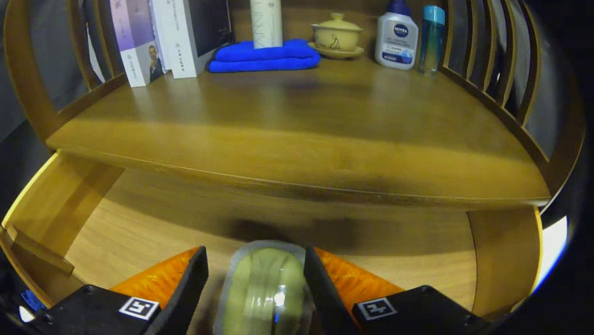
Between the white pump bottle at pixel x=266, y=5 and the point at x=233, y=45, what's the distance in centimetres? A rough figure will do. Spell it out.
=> Eight centimetres
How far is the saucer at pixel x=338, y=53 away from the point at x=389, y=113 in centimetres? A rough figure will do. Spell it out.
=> Seventeen centimetres
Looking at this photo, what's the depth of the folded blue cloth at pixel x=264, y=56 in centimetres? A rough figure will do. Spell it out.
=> Twenty-three centimetres
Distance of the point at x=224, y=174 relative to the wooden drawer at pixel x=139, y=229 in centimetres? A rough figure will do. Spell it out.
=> Seventeen centimetres
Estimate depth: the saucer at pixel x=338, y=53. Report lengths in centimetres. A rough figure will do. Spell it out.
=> Twenty-eight centimetres
